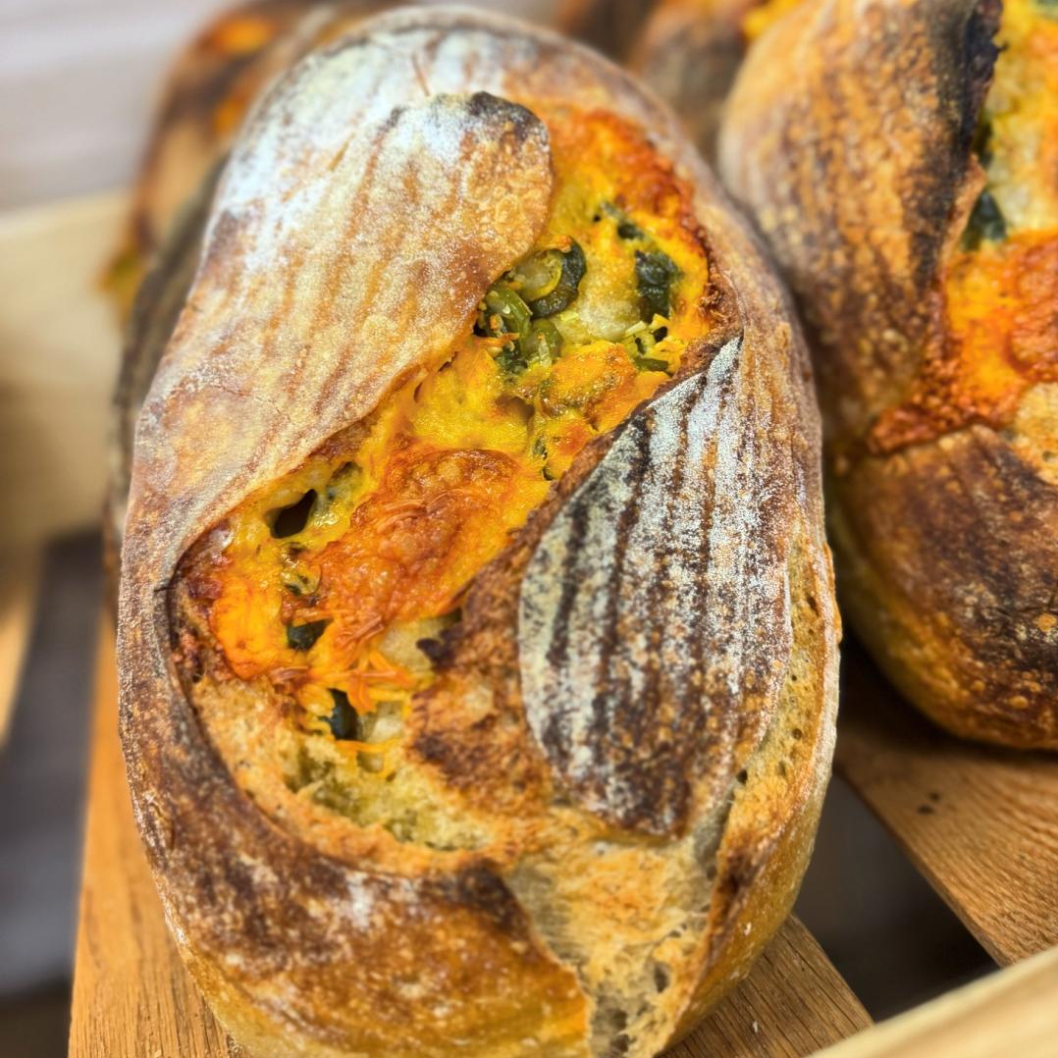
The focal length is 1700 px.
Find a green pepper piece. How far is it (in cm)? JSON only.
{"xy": [563, 283], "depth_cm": 32.3}
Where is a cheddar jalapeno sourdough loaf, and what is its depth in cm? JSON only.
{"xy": [193, 177], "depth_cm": 46.9}
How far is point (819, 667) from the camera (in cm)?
31.4
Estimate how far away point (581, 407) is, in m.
0.309
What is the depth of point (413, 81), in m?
0.354
